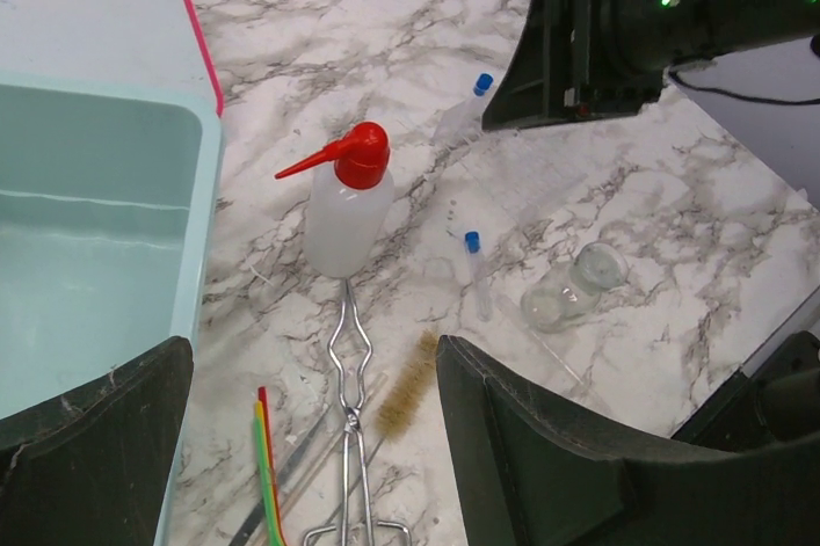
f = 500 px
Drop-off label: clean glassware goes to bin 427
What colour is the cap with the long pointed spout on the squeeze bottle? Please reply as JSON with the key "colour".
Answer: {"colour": "red"}
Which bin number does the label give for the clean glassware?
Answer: Bin 427
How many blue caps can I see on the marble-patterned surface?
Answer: There are two blue caps.
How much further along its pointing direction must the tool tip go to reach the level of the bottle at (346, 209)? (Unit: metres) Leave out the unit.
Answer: 0.178
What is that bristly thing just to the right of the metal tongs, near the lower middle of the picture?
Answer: It is a cleaning brush with tan bristles.
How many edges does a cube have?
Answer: A cube has twelve edges.
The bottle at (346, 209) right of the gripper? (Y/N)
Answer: Y
